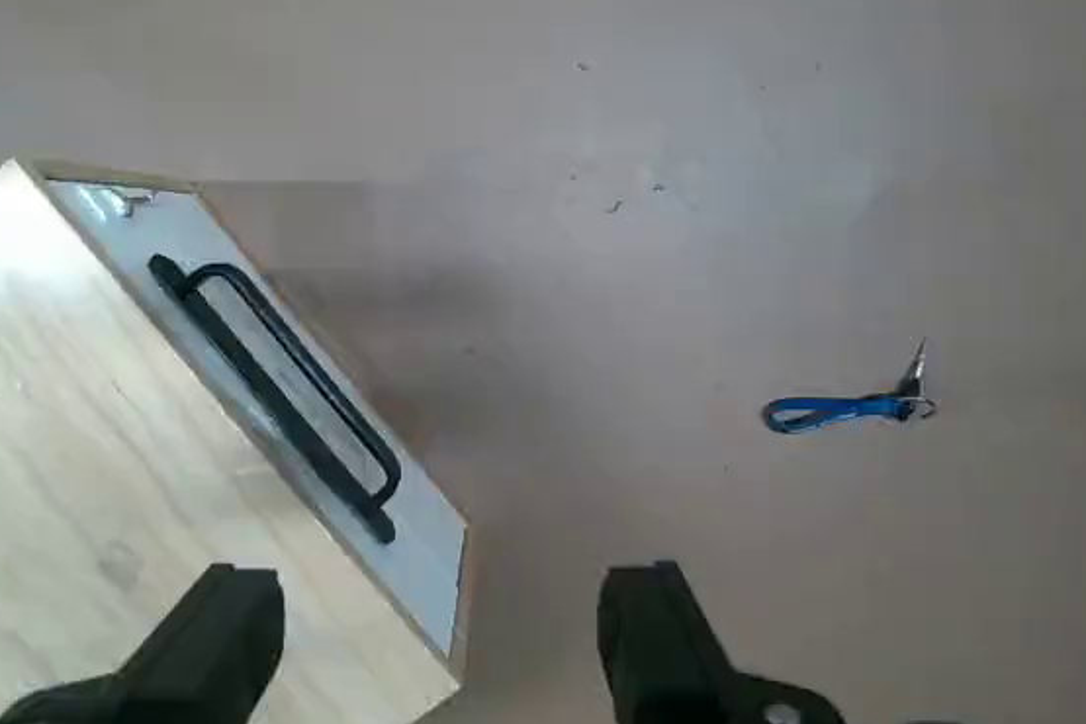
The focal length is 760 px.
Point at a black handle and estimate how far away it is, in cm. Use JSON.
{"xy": [181, 286], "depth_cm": 41.2}
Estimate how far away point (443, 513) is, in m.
0.559
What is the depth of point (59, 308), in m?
0.371
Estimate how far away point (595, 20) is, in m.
0.540
